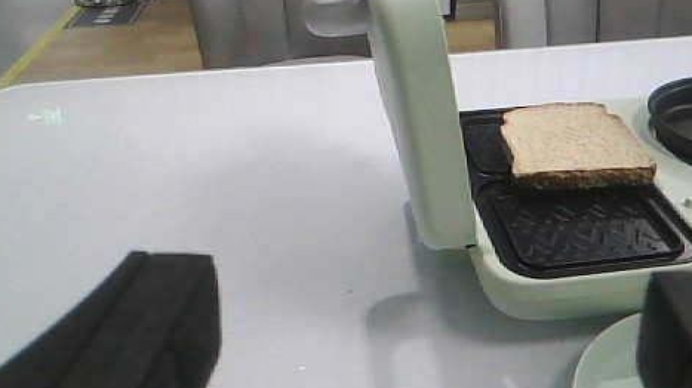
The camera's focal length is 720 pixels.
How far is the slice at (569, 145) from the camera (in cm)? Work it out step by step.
Physical span ~ 10.5 cm
Endpoints: (506, 145), (640, 145)
Apparent span = 640 - 506 = 134 px
Depth = focal length * physical span / apparent span = 720 * 10.5 / 134 = 56.4 cm
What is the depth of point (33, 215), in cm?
61.8
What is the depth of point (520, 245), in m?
0.479
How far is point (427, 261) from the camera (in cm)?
55.5
